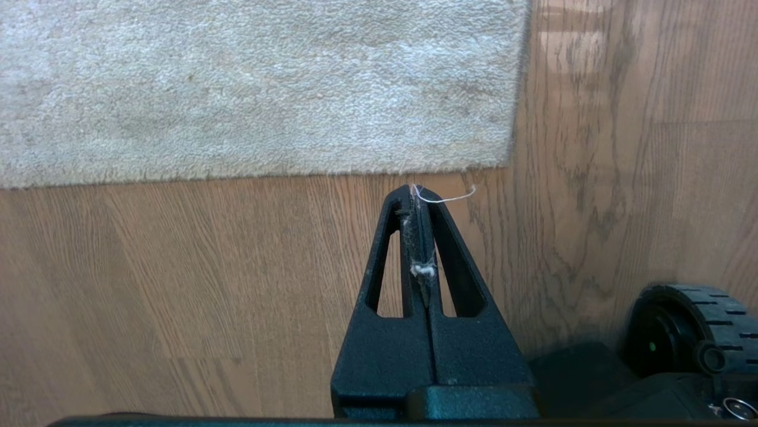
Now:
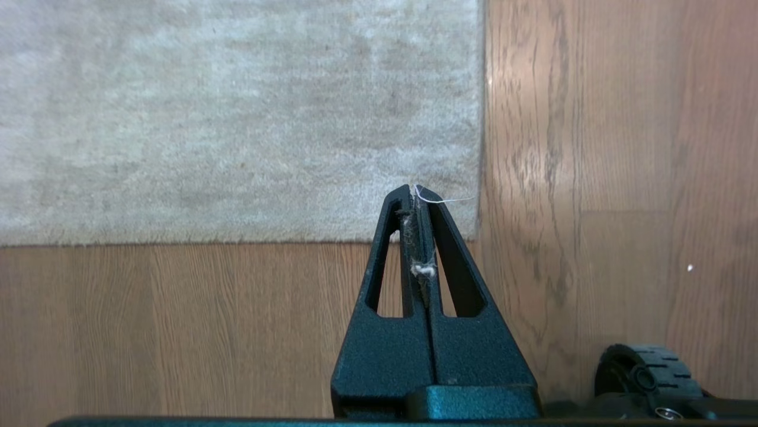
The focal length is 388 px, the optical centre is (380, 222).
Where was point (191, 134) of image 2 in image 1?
[109, 34]
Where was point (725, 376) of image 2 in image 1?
out of view
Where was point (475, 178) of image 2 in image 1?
[512, 84]
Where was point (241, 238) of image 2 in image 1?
[209, 174]
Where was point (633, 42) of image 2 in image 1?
out of view
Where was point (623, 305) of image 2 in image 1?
[682, 237]
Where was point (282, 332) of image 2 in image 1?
[276, 274]
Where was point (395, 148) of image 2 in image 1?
[400, 44]
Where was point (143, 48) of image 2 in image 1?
out of view
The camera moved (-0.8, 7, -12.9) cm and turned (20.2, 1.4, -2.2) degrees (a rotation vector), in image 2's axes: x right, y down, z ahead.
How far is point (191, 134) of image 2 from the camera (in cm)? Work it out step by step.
In image 1: (109, 34)
Lens distortion: small
Without the rotation = (109, 34) rotated by (-20.2, -1.4, 2.2) degrees = (127, 173)
Shift in x = 127 - 191 = -64 px
Pixels from centre = 127 - 380 = -253 px
Depth = (focal length * move right - pixels from centre * move ahead) / shift = (388 * (-0.8) - (-253) * (-12.9)) / (-64) = (-310.4 - 3263.7) / (-64) = -3574.1 / (-64) = 55.8 cm
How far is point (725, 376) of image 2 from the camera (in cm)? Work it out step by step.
In image 1: out of view, so can't triangulate
Estimated depth ≈ 56.5 cm
